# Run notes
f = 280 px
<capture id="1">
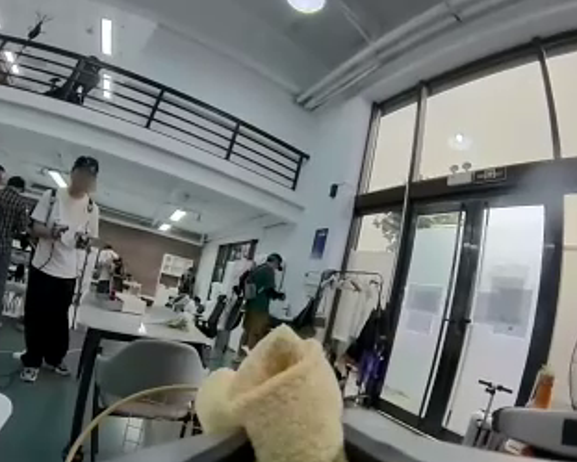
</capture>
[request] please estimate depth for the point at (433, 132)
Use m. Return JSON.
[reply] {"result_m": 3.57}
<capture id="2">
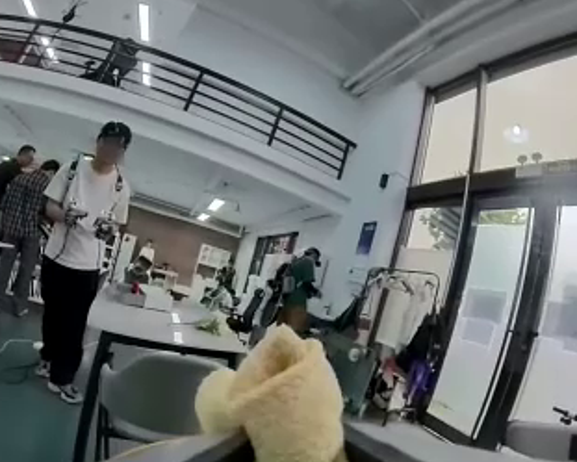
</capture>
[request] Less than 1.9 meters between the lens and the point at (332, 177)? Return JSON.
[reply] {"result": false}
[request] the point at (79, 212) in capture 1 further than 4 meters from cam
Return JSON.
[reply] {"result": false}
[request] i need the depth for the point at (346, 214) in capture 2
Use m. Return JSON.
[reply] {"result_m": 4.53}
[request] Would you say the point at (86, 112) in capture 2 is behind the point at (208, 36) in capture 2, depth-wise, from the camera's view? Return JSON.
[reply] {"result": false}
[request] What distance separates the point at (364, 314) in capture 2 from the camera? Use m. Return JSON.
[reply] {"result_m": 3.26}
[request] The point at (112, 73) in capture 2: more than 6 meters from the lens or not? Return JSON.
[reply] {"result": false}
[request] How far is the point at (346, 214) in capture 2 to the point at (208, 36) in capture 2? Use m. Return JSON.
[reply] {"result_m": 3.58}
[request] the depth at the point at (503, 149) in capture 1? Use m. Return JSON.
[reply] {"result_m": 2.63}
